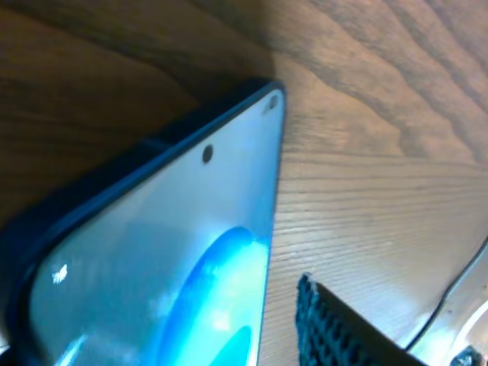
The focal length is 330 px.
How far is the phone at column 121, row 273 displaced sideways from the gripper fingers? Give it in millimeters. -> 19 mm left.
